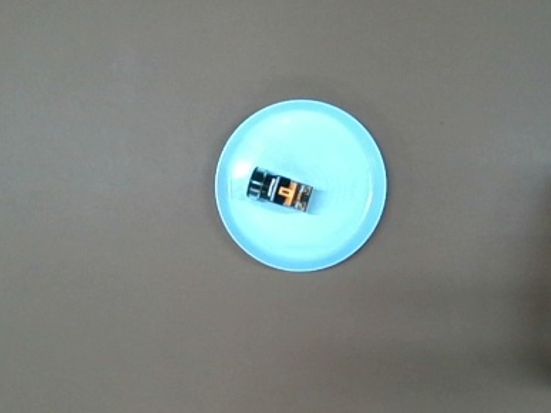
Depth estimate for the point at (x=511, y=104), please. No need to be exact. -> It's 61 centimeters away.
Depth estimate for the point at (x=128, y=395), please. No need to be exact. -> It's 63 centimeters away.
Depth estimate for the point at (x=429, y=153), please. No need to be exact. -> It's 62 centimeters away.
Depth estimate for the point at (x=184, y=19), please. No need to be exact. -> It's 62 centimeters away.
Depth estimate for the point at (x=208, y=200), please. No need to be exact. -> It's 62 centimeters away.
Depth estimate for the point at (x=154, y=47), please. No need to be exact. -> It's 63 centimeters away.
